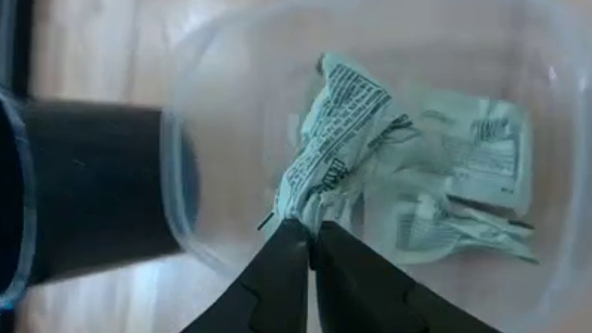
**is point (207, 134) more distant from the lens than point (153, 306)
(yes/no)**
no

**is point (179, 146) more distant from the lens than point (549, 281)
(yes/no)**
yes

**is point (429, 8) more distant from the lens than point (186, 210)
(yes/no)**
no

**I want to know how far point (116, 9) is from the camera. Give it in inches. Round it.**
roughly 11 in

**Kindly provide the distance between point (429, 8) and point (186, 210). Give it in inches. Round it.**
roughly 6 in

